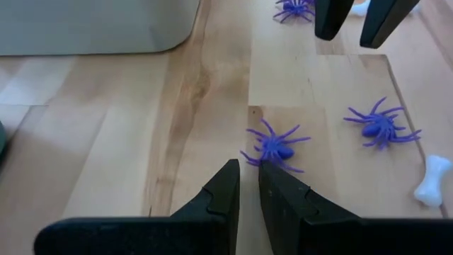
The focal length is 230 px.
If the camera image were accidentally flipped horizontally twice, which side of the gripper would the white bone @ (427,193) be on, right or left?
right
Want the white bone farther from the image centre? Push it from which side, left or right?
left
